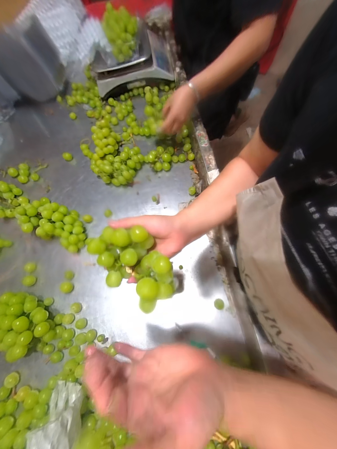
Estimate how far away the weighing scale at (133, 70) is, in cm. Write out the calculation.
Edges: (91, 69), (166, 48)
True size: about 33.9 cm
Size in the image = sqrt((166 - 91)^2 + (69 - 48)^2) = 78 px
Focal length: about 170 px
Distance = focal length * true size / size in the image = 170 * 33.9 / 78 = 73.9 cm
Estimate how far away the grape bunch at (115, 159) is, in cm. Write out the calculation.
Edges: (91, 127), (140, 169)
True size: about 21.8 cm
Size in the image = sqrt((140 - 91)^2 + (169 - 127)^2) = 65 px
Distance = focal length * true size / size in the image = 170 * 21.8 / 65 = 57.0 cm
